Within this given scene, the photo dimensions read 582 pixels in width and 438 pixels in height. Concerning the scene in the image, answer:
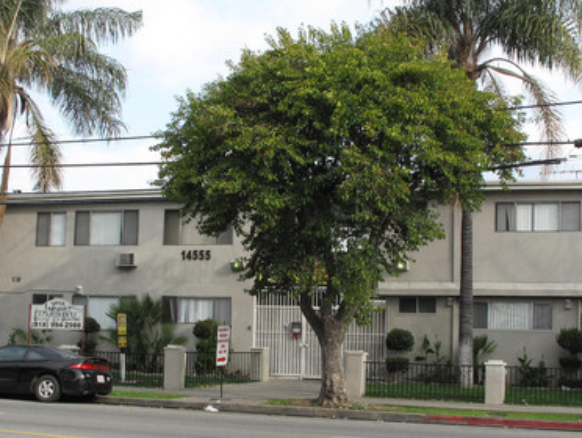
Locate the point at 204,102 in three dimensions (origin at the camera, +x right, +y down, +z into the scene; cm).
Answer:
(-183, -245, 1816)

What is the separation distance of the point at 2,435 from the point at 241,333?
1548cm

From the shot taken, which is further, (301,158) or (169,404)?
(169,404)

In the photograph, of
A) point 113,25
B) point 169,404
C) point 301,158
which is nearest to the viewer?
point 301,158

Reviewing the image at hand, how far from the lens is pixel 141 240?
94.2ft

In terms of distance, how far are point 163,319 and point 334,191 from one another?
11915 millimetres

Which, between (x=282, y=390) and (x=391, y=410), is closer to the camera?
(x=391, y=410)

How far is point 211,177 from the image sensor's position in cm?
1737

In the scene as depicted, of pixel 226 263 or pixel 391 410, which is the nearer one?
pixel 391 410

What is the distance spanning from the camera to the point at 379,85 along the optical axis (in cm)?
1686

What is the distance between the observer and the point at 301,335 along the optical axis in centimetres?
2697

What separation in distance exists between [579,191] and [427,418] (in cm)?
1058

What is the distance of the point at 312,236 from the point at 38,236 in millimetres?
15233

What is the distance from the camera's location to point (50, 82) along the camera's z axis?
26725 mm

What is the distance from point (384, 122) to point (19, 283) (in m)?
18.1

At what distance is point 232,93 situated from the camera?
1770 cm

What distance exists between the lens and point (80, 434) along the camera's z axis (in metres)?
12.8

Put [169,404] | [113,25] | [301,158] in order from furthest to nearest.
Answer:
[113,25] → [169,404] → [301,158]

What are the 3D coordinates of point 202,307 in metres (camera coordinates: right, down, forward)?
(-2.89, 2.90, 28.06)

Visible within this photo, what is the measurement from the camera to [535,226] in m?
26.2

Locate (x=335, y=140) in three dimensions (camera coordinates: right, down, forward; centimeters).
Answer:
(87, -155, 1718)

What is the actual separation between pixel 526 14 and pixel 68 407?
15076mm

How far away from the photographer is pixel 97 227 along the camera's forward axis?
29.4m
